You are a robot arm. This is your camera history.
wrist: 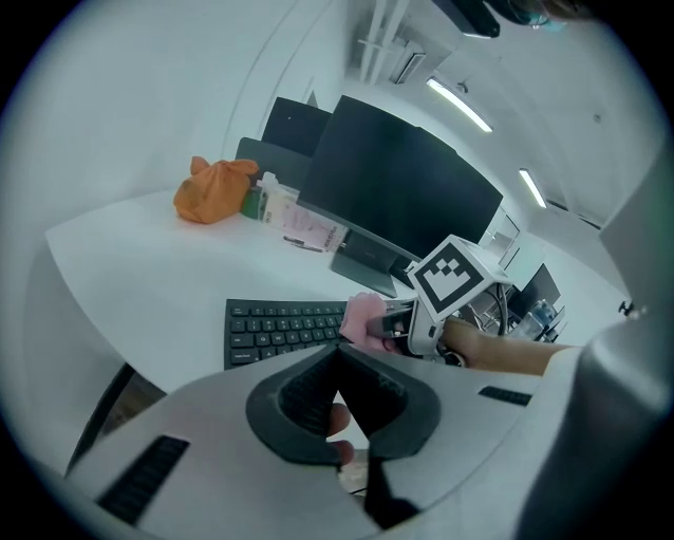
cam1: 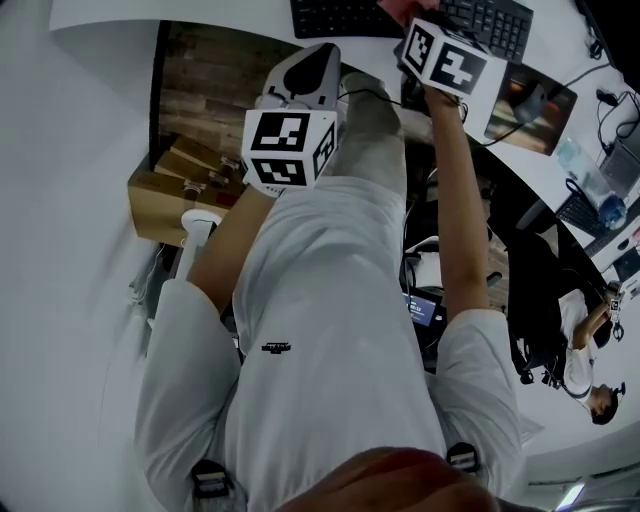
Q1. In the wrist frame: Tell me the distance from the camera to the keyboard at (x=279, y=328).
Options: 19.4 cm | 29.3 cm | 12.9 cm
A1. 19.4 cm

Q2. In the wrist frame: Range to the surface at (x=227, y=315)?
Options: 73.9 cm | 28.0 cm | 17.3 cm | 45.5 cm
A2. 17.3 cm

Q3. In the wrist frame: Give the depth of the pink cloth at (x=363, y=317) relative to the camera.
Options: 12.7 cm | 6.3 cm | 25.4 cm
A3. 25.4 cm

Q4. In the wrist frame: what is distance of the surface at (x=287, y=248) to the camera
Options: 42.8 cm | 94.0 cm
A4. 42.8 cm

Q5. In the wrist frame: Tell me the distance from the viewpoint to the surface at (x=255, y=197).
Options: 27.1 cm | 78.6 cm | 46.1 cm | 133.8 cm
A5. 46.1 cm

